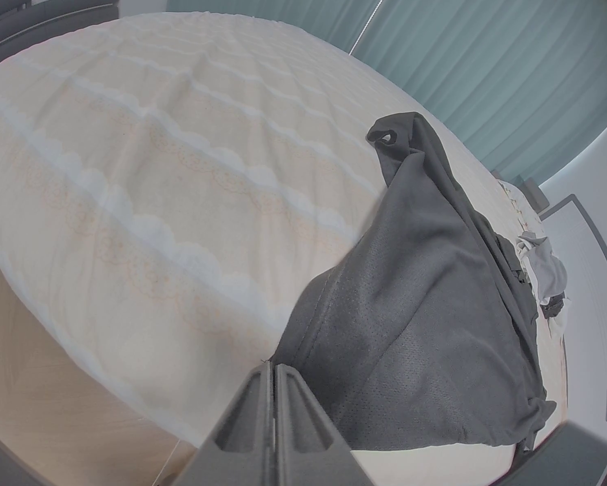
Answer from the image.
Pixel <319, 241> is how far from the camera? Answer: around 13.4cm
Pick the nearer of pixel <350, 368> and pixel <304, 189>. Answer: pixel <350, 368>
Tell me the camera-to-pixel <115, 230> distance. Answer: around 8.1cm
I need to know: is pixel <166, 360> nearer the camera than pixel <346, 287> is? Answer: yes
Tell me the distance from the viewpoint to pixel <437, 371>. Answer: around 11.2cm
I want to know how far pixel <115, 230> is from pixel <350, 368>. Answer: around 13.5cm
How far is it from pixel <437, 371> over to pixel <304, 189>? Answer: around 15.4cm
